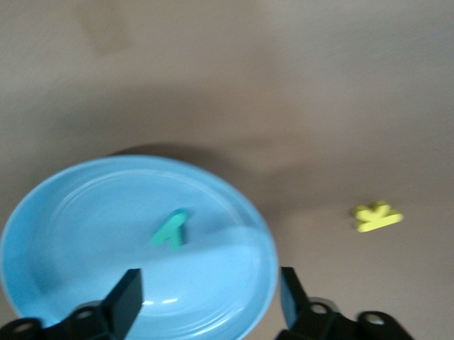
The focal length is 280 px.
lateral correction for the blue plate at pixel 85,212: left
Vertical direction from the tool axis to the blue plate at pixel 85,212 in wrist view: up
